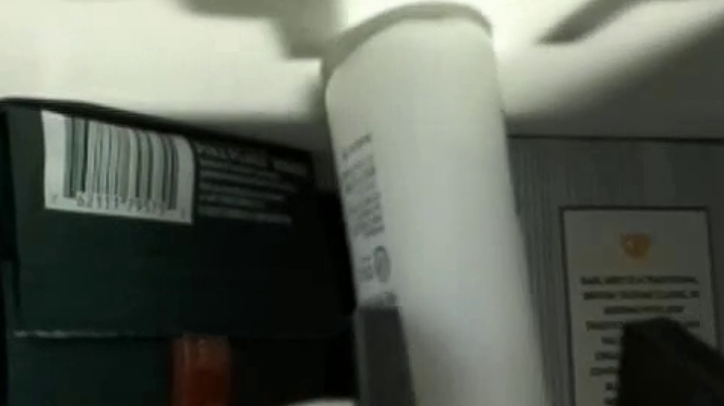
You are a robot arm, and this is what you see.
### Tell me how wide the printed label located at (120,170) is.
1.8 cm

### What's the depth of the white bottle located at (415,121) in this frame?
17.3 cm

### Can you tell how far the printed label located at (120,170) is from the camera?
22.2 cm

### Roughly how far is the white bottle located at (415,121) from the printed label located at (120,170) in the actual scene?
7.3 cm

